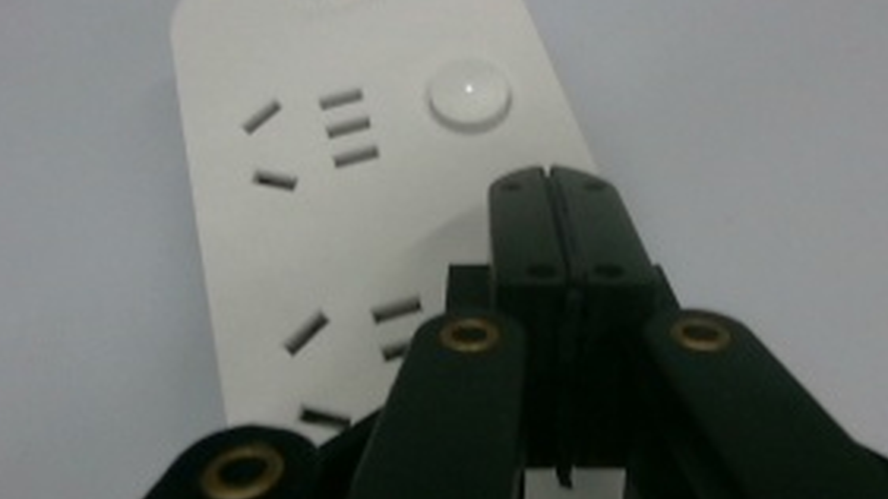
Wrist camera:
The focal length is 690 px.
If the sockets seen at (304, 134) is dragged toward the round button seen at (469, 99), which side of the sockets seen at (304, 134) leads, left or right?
right
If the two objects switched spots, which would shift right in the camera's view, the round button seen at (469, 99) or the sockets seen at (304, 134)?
the sockets
